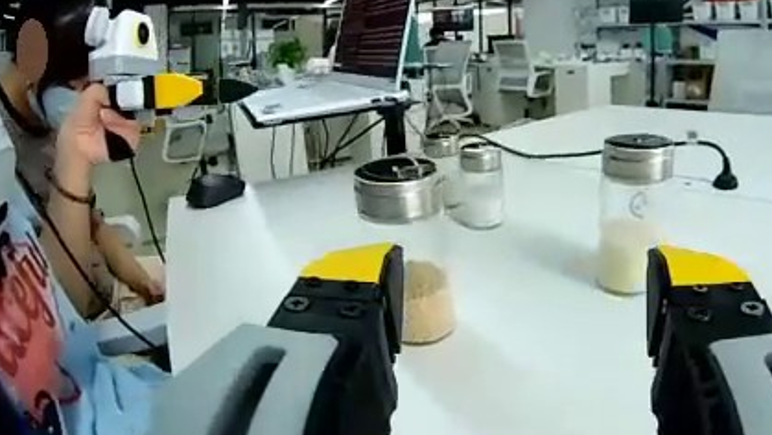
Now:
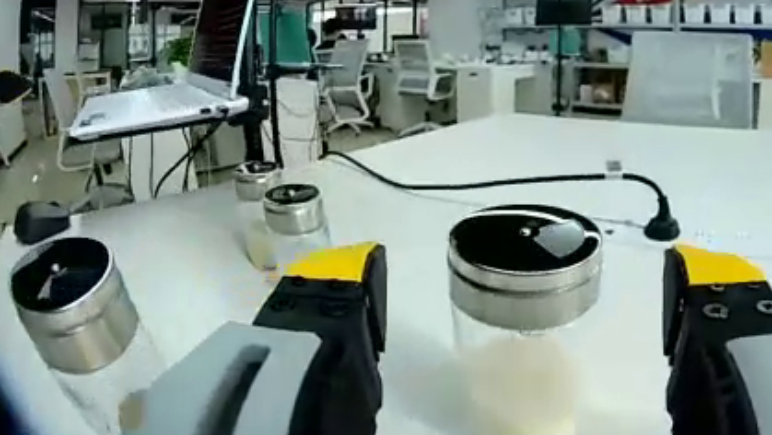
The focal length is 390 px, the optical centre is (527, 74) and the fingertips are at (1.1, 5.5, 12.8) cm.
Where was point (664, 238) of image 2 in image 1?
[726, 188]
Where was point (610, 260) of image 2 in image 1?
[688, 206]
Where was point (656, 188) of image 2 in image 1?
[722, 152]
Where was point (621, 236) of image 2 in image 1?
[696, 188]
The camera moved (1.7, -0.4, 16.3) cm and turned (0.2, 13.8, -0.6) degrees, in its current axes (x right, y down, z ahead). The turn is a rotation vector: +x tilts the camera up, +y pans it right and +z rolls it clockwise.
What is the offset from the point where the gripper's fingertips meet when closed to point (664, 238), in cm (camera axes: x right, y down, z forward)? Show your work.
Match in image 1: (726, 188)
Lens distortion: large, but it has little effect on this depth
Without the rotation = (726, 188) rotated by (-0.2, -13.8, 0.6) degrees = (618, 181)
Shift in y = 181 - 238 = -57 px
Pixels from centre = 181 - 74 = 107 px
Depth = (focal length · move down - pixels from centre · move ahead) / shift = (390 · (-0.4) - 107 · 16.3) / (-57) = (-156 - 1744.1) / (-57) = -1900.1 / (-57) = 33.3 cm
Right of the camera ≈ 13.1 cm
Down from the camera ≈ 15.7 cm
From the fingertips = (right, down, depth) - fingertips = (13.1, 15.7, 33.3) - (1.1, 5.5, 12.8) = (12.0, 10.2, 20.5) cm
Between the fingers? no
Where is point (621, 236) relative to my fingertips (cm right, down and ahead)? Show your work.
Match in image 1: (696, 188)
Lens distortion: large, but it has little effect on this depth
Without the rotation = (696, 188) rotated by (-0.2, -13.8, 0.6) degrees = (592, 183)
Shift in y = 183 - 236 = -53 px
Pixels from centre = 183 - 74 = 109 px
Depth = (focal length · move down - pixels from centre · move ahead) / shift = (390 · (-0.4) - 109 · 16.3) / (-53) = (-156 - 1776.7) / (-53) = -1932.7 / (-53) = 36.5 cm
Right of the camera ≈ 9.6 cm
Down from the camera ≈ 16.6 cm
From the fingertips = (right, down, depth) - fingertips = (9.6, 16.6, 36.5) - (1.1, 5.5, 12.8) = (8.5, 11.1, 23.7) cm
Between the fingers? no
